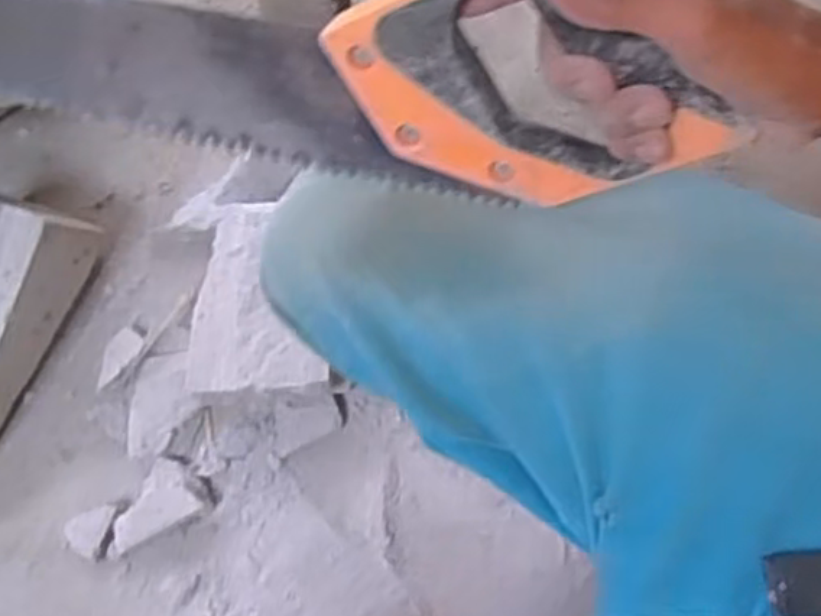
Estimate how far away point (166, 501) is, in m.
0.667
